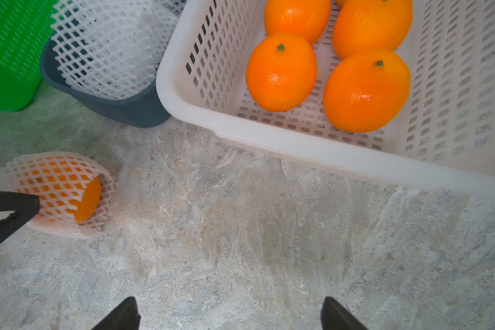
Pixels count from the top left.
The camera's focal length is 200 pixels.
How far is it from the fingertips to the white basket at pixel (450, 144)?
Approximately 222 millimeters.
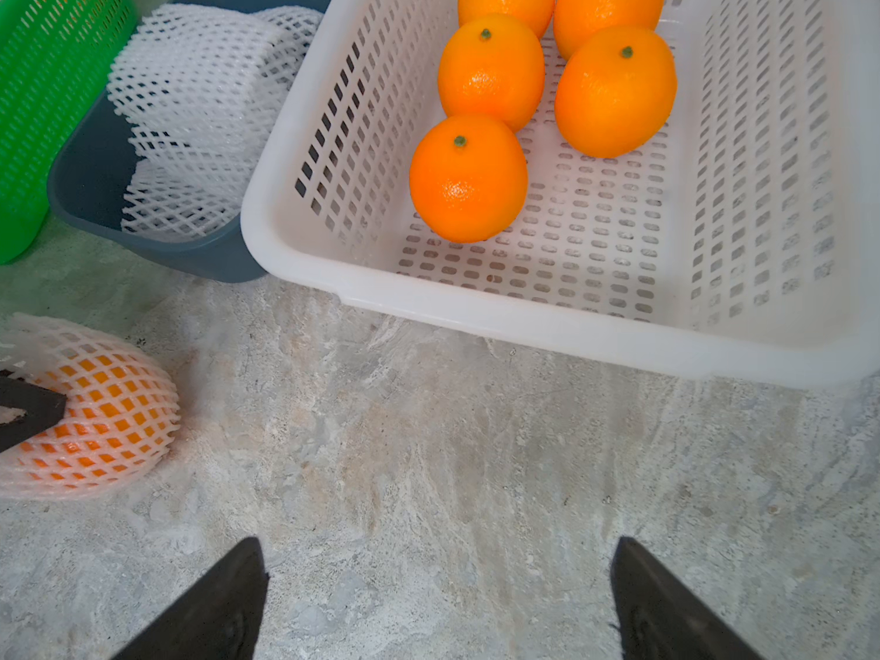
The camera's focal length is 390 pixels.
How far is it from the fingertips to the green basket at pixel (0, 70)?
Approximately 443 millimeters.
